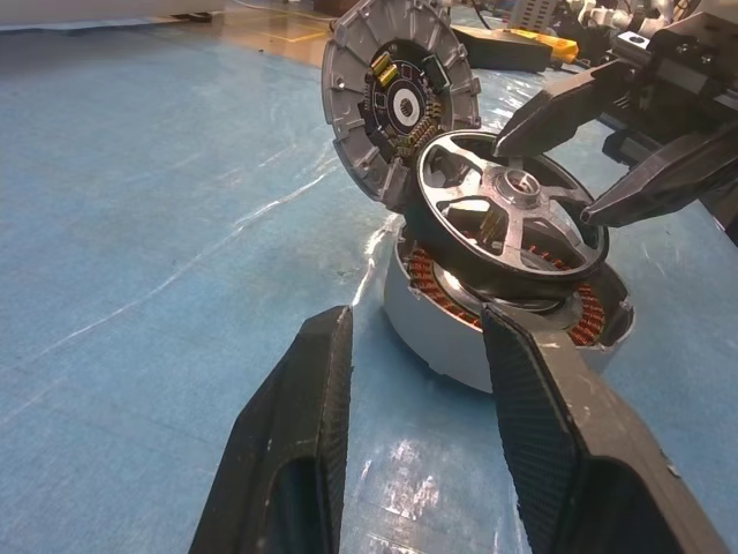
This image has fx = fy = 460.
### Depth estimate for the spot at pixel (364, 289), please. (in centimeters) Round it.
21

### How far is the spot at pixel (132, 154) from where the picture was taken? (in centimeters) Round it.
28

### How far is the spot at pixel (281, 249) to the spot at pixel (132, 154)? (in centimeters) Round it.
14

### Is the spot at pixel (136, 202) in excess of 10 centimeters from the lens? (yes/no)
yes

